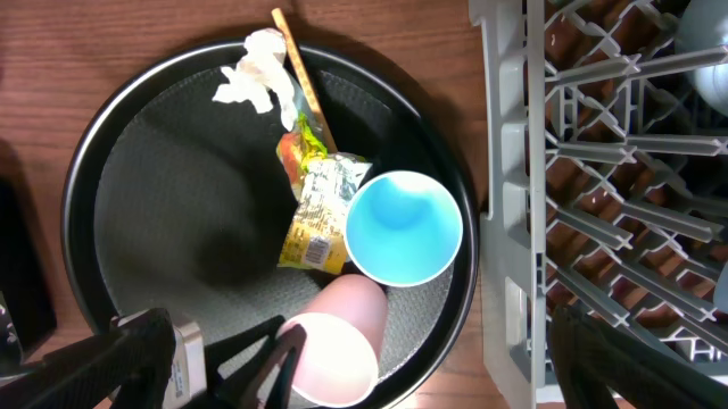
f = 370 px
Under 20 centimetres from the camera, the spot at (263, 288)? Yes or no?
No
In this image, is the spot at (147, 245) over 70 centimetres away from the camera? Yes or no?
No
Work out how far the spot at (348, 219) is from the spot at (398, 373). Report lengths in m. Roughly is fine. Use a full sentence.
A string stretched from the spot at (348, 219) to the spot at (398, 373) would measure 0.19 metres.
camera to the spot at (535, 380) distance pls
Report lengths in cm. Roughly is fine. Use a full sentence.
The camera is separated from the spot at (535, 380) by 24 centimetres.
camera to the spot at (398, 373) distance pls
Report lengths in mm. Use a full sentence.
Relative to the camera, the spot at (398, 373) sits at a depth of 347 millimetres.
